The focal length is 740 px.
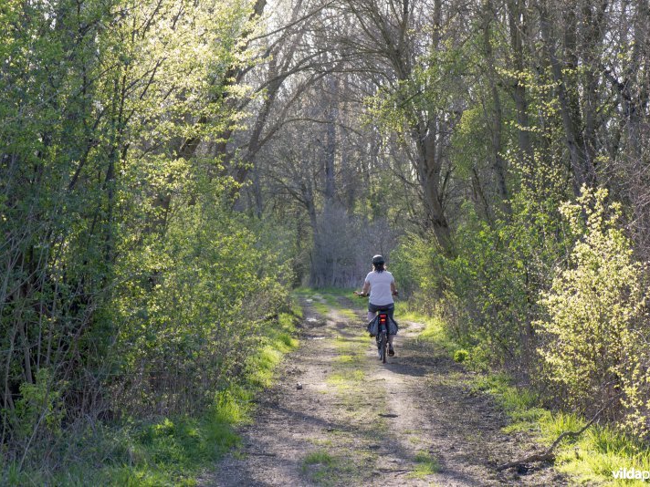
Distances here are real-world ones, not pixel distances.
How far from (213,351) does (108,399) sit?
210 centimetres

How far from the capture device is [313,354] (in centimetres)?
1711

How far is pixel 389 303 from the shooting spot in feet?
49.1

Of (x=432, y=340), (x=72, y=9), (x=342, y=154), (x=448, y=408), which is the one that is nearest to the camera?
(x=72, y=9)

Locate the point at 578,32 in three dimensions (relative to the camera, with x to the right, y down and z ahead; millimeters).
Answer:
(4079, -3403, 11983)

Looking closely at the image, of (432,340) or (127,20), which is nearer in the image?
(127,20)

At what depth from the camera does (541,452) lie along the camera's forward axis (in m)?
7.31

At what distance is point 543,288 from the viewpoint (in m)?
10.2

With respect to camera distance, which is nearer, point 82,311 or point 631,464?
point 631,464

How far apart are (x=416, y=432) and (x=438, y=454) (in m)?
1.04

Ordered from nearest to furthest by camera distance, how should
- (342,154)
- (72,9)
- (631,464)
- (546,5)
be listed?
(631,464)
(72,9)
(546,5)
(342,154)

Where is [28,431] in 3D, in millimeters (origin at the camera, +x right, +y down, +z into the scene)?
(-2716, 1728, 6767)

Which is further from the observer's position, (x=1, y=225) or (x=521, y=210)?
(x=521, y=210)

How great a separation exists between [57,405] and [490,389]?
21.6 feet

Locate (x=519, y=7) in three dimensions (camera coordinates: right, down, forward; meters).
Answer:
(3.89, -4.71, 14.86)

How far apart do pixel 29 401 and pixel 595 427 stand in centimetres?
558

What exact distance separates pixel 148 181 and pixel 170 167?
1.58 ft

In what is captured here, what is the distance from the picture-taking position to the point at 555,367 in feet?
28.8

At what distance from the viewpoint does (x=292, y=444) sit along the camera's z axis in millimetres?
8332

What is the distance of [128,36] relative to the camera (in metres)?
8.34

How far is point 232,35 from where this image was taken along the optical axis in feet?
39.6

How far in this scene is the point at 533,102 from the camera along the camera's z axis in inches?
625

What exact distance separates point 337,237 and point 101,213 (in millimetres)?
49135
